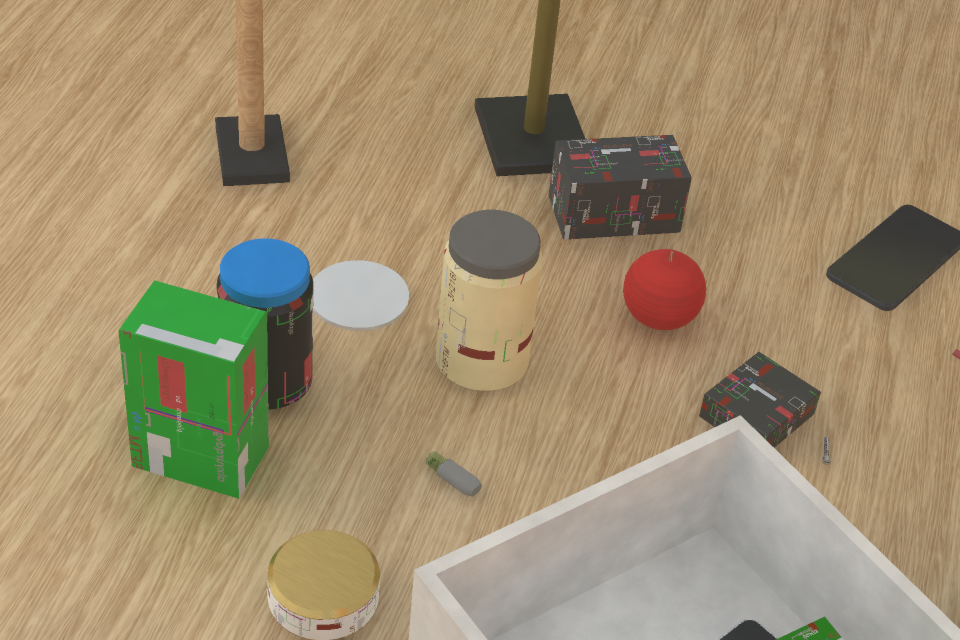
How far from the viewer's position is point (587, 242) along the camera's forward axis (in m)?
1.614

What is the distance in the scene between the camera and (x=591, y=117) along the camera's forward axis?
5.796 feet

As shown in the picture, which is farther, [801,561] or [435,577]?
[801,561]

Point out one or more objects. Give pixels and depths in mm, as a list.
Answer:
- box (618, 186): 1579 mm
- coaster (359, 295): 1526 mm

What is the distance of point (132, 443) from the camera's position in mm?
1338

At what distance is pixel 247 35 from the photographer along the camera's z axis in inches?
61.47

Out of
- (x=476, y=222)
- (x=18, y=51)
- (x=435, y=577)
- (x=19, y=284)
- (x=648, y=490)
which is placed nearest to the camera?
(x=435, y=577)

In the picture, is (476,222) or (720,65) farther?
(720,65)

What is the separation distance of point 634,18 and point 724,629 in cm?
86.7

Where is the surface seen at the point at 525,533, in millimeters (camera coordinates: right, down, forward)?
(33, 153, 1187)

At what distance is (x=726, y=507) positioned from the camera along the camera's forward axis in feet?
4.357

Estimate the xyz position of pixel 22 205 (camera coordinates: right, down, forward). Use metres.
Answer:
(-0.439, -0.110, 1.589)

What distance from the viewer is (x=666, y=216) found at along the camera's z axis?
63.65 inches

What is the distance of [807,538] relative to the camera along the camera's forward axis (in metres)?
1.248

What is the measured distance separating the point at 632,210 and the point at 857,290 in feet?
0.747

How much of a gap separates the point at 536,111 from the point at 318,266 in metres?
0.298

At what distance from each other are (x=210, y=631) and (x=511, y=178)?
621mm

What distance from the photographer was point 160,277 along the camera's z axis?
152.9cm
